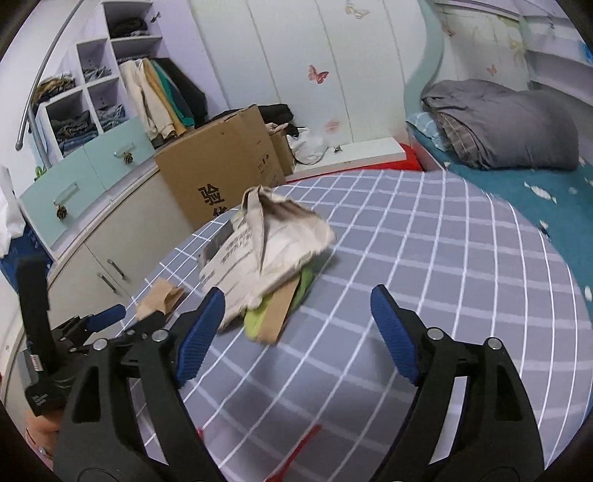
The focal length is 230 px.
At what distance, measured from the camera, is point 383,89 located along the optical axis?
1.12 metres

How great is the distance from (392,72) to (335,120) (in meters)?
0.49

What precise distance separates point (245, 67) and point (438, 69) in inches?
47.01

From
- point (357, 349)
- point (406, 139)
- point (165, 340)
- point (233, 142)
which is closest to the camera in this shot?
point (165, 340)

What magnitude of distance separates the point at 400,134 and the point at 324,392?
1.50 meters

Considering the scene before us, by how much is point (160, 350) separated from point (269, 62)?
1.49 meters

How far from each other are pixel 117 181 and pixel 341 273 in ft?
3.37

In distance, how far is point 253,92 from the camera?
4.093 ft

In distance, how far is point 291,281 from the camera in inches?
7.43

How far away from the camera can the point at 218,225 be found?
359 mm

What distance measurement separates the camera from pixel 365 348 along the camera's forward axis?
14.4 centimetres

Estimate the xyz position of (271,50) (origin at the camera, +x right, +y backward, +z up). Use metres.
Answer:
(-0.156, -1.061, 1.066)

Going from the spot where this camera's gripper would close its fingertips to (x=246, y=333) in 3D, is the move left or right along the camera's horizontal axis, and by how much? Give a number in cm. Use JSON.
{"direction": "left", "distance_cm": 4.5}

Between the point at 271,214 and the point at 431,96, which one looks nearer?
the point at 271,214

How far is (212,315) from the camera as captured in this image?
0.09 metres

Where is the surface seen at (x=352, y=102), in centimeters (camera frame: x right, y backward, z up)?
(33.3, -121.3, 76.8)

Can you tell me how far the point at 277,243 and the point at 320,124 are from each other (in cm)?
133.2

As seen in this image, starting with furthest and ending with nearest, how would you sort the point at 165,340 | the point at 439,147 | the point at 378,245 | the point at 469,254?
1. the point at 439,147
2. the point at 378,245
3. the point at 469,254
4. the point at 165,340

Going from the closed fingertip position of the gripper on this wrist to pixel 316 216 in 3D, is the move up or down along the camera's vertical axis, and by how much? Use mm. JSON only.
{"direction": "up", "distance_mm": 47}

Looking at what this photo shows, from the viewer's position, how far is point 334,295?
0.629 feet

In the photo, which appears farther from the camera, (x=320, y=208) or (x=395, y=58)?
(x=395, y=58)

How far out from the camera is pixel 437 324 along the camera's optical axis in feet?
0.45

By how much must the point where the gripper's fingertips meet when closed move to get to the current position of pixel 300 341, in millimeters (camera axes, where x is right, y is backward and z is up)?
(1, -36, -53)

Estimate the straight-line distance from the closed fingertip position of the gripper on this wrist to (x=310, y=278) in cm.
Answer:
7.0

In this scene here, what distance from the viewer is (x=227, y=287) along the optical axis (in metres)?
0.20

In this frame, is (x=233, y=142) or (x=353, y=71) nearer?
(x=233, y=142)

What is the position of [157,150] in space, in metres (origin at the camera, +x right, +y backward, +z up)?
(-0.731, -0.982, 0.408)
